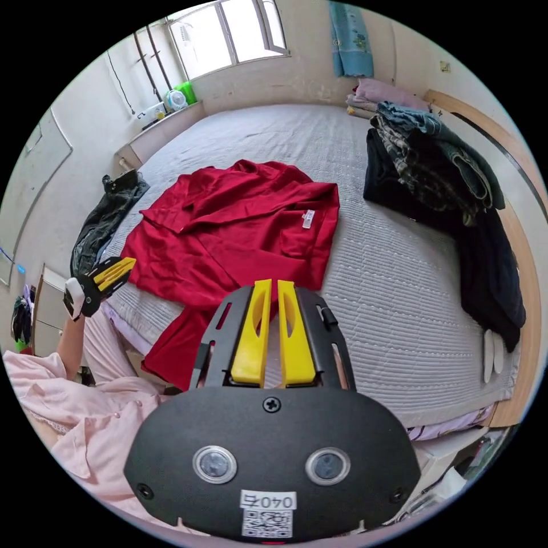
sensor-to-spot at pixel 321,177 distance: 42 cm
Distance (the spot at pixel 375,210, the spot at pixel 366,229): 8 cm
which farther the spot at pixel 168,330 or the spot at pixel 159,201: the spot at pixel 159,201
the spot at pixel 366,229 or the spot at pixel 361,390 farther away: the spot at pixel 366,229
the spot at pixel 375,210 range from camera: 35 cm
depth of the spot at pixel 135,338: 31 cm
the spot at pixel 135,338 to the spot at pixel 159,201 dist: 51 cm
